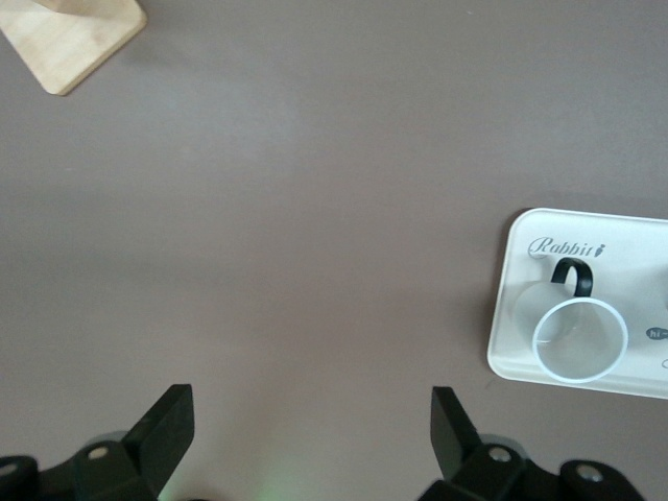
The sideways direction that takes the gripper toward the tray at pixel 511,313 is right.
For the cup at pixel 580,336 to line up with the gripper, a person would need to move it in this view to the left.
